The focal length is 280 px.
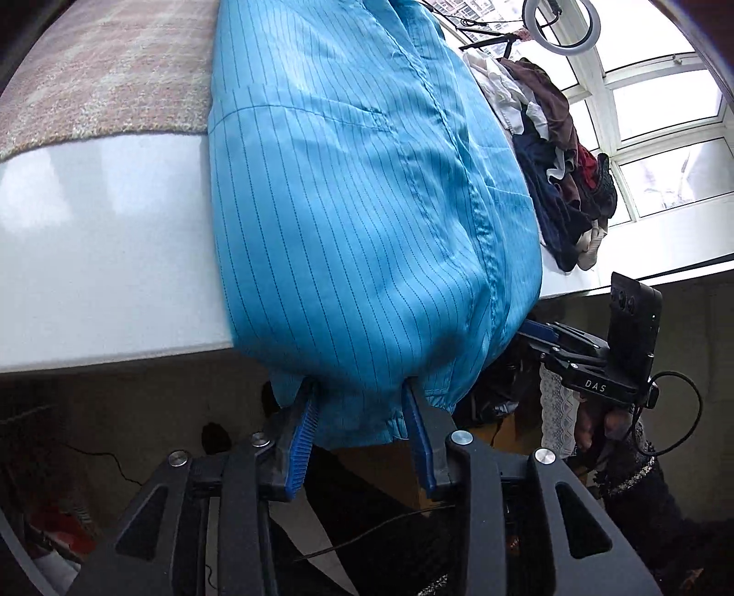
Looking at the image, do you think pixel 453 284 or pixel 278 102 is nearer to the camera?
pixel 278 102

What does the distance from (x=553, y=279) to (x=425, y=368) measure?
1.003 feet

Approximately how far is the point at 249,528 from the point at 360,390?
0.057 meters

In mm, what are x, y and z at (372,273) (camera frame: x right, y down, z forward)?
(2, -10, 79)

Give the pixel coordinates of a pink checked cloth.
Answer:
(101, 77)

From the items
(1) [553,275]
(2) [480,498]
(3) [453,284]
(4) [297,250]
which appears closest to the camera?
(2) [480,498]

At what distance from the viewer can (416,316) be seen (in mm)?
87

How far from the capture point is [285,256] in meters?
0.066

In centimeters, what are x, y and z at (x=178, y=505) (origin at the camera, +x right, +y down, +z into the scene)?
(-4.0, 4.2, 3.9)

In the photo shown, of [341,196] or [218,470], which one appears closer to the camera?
[218,470]

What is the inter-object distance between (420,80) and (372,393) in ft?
0.511

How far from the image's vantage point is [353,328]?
7.5 cm

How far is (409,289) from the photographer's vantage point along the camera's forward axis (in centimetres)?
8.7

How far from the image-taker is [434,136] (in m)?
0.111

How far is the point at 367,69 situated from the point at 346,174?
0.077 m

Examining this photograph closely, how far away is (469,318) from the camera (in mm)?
106

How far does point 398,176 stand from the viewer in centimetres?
9.7

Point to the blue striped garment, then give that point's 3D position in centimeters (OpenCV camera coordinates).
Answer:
(367, 193), at (0.1, -3.6, 8.3)

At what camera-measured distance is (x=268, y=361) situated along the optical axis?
0.076 metres
